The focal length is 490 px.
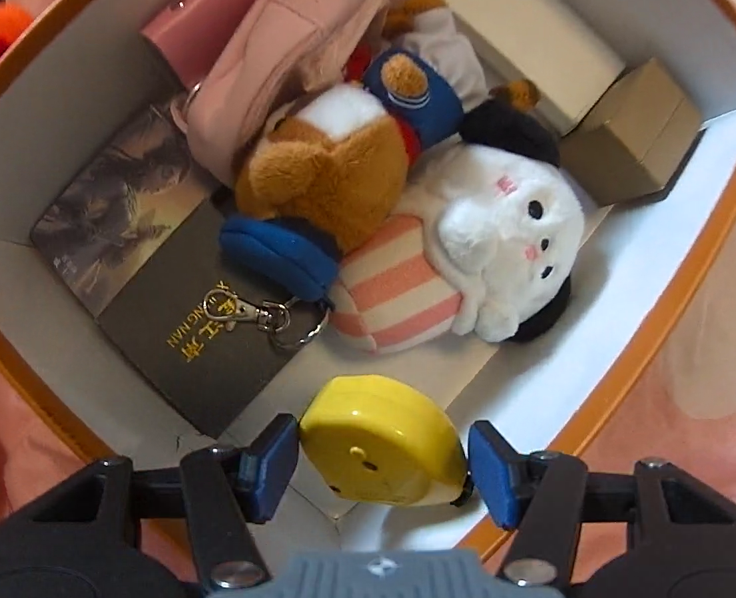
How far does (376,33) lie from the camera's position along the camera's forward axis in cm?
17.7

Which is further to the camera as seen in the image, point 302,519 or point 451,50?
point 302,519

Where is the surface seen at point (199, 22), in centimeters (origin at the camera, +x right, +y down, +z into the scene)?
(-6.4, -10.4, 16.0)

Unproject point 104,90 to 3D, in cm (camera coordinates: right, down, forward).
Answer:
(-10.9, -8.6, 17.3)

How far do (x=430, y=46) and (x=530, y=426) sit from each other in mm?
147

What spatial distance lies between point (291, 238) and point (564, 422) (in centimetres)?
10.7

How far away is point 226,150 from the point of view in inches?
6.72

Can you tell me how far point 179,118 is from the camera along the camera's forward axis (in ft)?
0.623

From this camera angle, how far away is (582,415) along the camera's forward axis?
0.144 metres

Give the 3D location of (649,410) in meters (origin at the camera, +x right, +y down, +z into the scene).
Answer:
(0.140, 0.055, 0.217)

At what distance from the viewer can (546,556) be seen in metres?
0.057

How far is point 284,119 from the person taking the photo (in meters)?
0.169

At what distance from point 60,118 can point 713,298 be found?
1.019 feet

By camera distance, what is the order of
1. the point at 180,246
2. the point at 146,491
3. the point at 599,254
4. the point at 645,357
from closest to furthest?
the point at 146,491 → the point at 645,357 → the point at 180,246 → the point at 599,254

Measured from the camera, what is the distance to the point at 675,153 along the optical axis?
0.202 meters

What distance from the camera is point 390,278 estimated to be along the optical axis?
0.184 metres

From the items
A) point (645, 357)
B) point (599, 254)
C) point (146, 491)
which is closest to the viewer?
point (146, 491)

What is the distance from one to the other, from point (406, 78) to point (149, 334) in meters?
0.142

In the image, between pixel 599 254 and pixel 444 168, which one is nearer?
pixel 444 168

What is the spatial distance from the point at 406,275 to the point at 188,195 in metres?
0.104

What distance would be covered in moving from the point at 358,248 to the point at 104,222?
0.116 m

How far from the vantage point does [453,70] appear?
176 mm
